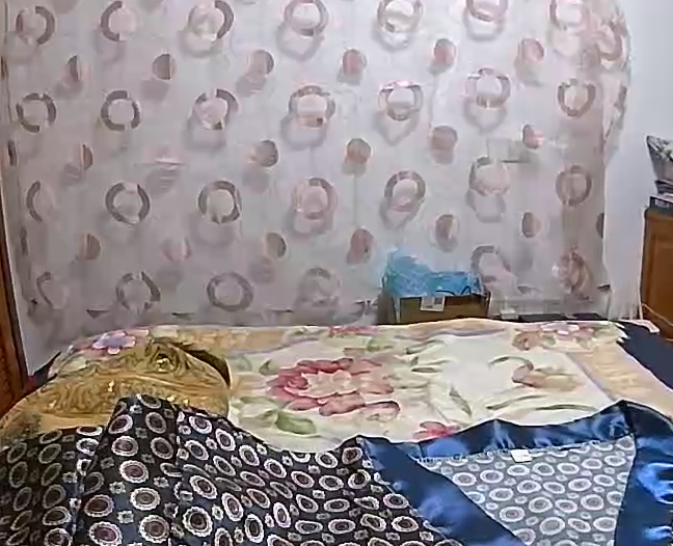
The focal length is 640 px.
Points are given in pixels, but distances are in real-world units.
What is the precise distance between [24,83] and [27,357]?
1.011m

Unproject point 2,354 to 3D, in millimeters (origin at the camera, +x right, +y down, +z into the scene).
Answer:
(-704, 148, 1218)

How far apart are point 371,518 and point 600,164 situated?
2.174 metres

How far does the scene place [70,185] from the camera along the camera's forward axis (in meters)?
2.120

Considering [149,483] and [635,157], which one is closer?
[149,483]

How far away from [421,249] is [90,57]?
135.0 cm

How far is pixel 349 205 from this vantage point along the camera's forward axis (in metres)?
2.225

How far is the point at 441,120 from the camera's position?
2191mm

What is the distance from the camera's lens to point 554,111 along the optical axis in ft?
7.175

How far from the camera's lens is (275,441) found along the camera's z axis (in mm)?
1051

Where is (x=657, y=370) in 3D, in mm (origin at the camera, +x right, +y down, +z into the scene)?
(720, 197, 1302)

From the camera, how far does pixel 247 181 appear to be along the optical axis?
217.7 cm

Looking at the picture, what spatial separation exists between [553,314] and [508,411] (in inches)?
50.49

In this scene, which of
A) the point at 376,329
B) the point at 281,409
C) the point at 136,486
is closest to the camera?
the point at 136,486

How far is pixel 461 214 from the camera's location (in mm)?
2255

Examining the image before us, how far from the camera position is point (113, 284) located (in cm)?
220.2

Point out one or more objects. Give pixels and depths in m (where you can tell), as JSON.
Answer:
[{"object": "gold pillow", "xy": [158, 367], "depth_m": 0.430}, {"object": "blue V-neck band", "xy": [646, 502]}]
